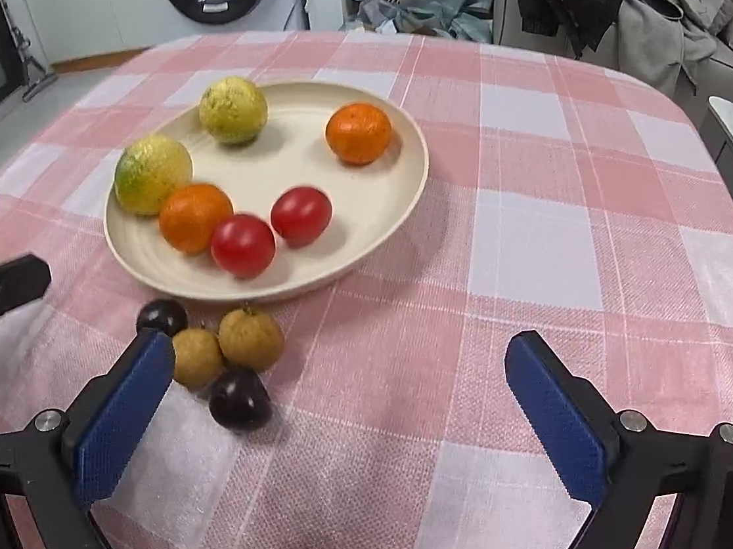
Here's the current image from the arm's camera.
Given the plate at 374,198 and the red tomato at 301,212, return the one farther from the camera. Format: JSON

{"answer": "plate"}

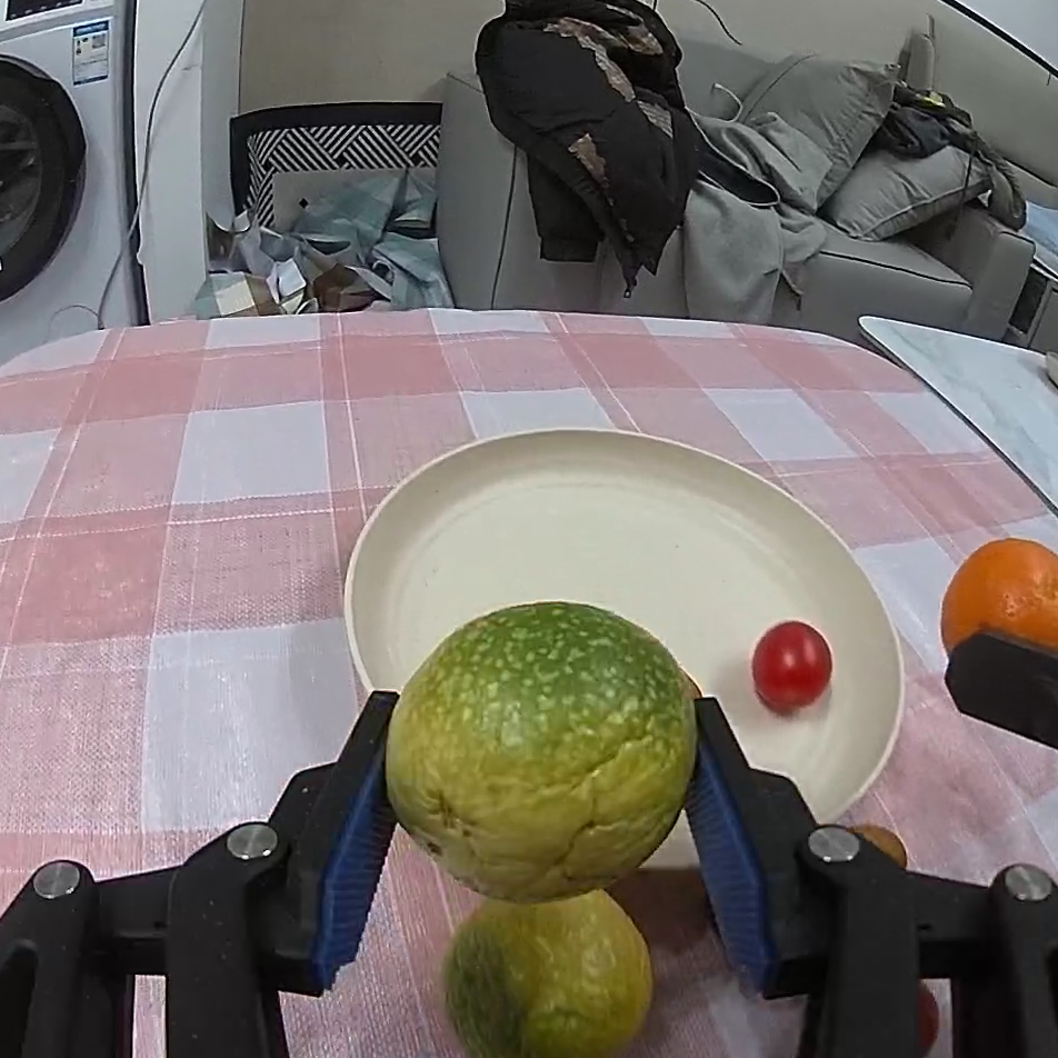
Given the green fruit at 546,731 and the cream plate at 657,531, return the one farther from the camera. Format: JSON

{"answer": "cream plate"}

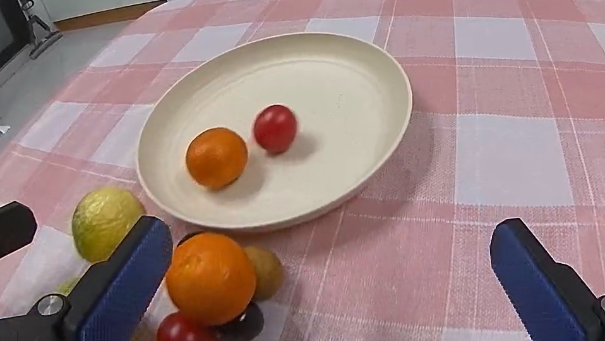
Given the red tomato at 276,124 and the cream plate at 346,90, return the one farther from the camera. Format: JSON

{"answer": "cream plate"}

